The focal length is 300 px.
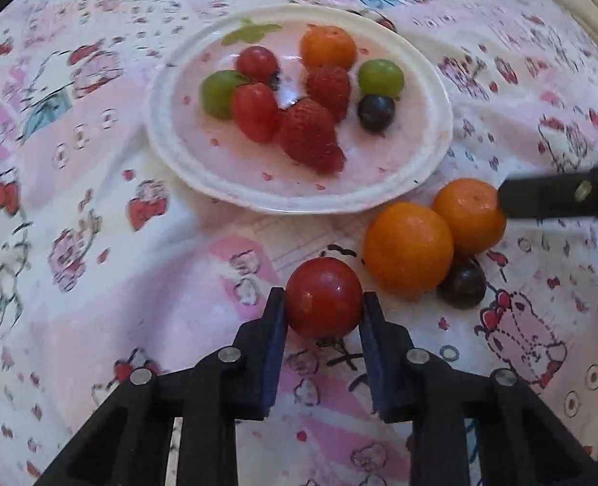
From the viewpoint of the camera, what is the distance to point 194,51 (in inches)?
6.86

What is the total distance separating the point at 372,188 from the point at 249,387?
10.8cm

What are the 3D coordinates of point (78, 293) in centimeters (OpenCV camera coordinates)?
(-11.2, 2.7, 11.8)

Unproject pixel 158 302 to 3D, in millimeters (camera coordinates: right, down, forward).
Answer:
(-65, 28, 126)

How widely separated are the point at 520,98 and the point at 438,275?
0.711 ft

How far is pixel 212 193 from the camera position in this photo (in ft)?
0.421

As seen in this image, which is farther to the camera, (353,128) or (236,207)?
(353,128)

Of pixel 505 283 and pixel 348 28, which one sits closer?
pixel 505 283

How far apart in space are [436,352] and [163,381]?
113 millimetres

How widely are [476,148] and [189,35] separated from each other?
225mm

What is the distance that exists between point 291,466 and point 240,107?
18.0 cm

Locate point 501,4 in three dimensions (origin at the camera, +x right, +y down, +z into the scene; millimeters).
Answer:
(280, -334, 239)

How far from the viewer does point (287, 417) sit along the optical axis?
0.378 feet

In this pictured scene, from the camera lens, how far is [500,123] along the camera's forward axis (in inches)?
6.57

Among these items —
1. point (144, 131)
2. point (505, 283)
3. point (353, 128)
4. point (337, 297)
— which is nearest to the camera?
point (337, 297)

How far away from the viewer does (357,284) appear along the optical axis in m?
0.113

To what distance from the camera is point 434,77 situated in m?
0.172

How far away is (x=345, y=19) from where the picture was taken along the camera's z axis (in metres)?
0.193

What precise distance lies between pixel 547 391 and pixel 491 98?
0.222 meters

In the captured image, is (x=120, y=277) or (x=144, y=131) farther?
(x=144, y=131)

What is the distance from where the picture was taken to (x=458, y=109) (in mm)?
172

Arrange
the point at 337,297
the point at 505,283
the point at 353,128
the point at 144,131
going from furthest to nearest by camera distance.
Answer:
the point at 353,128
the point at 144,131
the point at 505,283
the point at 337,297

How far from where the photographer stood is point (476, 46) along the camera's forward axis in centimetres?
19.8
